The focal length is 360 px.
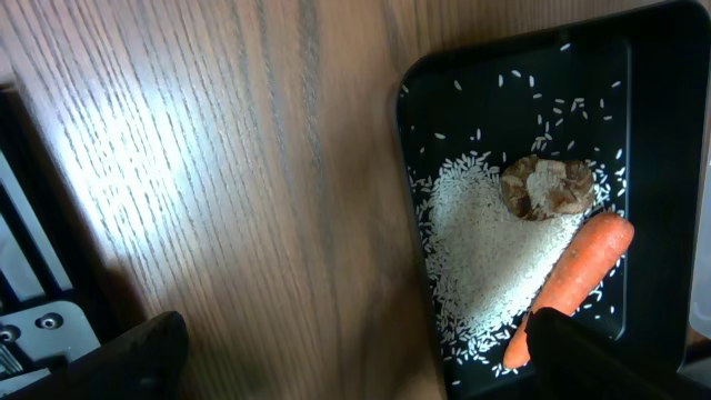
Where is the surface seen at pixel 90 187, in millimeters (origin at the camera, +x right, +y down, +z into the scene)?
(-144, -7, 192)

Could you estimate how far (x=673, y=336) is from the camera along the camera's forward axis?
0.265m

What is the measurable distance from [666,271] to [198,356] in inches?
12.95

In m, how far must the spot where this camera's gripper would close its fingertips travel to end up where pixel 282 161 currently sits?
0.135

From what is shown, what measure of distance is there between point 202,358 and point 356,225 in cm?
13.3

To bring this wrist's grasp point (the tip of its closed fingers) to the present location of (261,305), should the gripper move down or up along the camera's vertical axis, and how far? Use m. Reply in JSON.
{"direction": "down", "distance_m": 0.033}

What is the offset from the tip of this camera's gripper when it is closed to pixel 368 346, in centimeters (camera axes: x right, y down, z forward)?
(0.8, 7.0, 16.1)

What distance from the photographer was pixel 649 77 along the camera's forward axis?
0.227 meters

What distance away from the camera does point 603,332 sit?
298 millimetres

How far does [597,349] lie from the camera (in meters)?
0.073

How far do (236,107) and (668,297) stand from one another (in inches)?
12.71

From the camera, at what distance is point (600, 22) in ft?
0.639

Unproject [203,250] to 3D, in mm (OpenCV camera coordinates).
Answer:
(-92, 30, 215)

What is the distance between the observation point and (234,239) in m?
0.217

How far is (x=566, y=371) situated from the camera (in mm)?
78

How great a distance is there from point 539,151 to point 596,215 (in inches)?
2.58

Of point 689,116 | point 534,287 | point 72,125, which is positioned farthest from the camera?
point 534,287

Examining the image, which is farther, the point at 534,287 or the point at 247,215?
the point at 534,287

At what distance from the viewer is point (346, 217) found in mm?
227

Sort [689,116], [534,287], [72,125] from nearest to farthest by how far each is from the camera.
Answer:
1. [72,125]
2. [689,116]
3. [534,287]

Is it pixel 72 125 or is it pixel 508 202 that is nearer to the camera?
pixel 72 125

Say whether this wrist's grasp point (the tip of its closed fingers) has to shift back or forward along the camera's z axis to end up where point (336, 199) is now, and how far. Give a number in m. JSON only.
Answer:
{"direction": "forward", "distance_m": 0.127}

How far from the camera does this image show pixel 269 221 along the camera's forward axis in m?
0.218

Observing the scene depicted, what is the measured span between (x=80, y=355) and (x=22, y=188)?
3.53 inches

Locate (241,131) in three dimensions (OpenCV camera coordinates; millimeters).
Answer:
(-65, -39, 201)

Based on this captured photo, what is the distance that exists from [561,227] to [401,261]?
11.6 cm

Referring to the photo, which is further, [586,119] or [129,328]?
[586,119]
